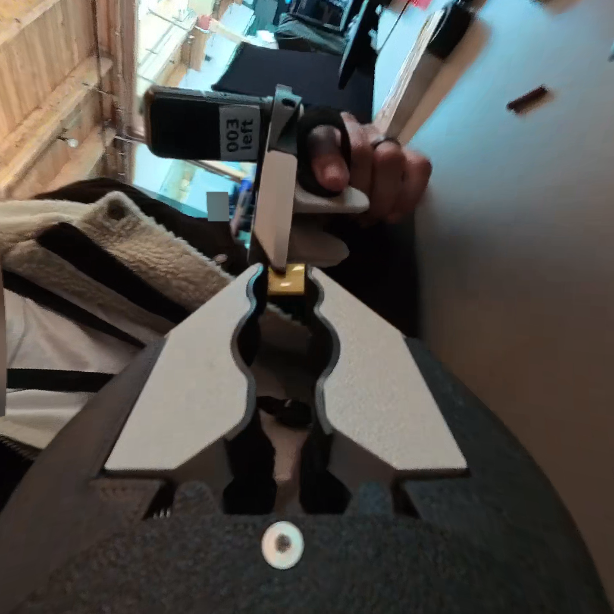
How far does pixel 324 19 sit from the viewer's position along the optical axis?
3438 mm

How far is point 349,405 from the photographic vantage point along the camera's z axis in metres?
0.076

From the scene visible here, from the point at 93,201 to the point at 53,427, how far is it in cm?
19.6

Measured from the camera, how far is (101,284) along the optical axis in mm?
263

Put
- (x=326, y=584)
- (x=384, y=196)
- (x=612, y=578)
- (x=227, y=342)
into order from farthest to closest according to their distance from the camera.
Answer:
(x=384, y=196)
(x=612, y=578)
(x=227, y=342)
(x=326, y=584)

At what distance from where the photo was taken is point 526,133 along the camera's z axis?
0.222 m

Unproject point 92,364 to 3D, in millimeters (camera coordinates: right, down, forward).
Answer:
(-164, 43, 256)

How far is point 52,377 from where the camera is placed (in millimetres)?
218

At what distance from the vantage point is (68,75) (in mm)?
4316

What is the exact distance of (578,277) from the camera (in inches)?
6.37

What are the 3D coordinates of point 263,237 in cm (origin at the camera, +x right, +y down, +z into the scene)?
(-2.0, -3.1, 15.6)

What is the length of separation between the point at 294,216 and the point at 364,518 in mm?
190

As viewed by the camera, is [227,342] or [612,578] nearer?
[227,342]

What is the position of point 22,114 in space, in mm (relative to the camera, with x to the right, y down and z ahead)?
(-3271, -2210, 3795)

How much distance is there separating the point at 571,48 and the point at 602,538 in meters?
0.252

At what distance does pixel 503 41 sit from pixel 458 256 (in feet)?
0.599

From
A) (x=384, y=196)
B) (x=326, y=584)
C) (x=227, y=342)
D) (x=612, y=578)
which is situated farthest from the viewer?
(x=384, y=196)

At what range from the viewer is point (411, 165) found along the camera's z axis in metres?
0.231

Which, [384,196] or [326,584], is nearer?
[326,584]

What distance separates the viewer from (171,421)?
71mm

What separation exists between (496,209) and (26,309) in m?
0.345

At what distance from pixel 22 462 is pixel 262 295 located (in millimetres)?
180
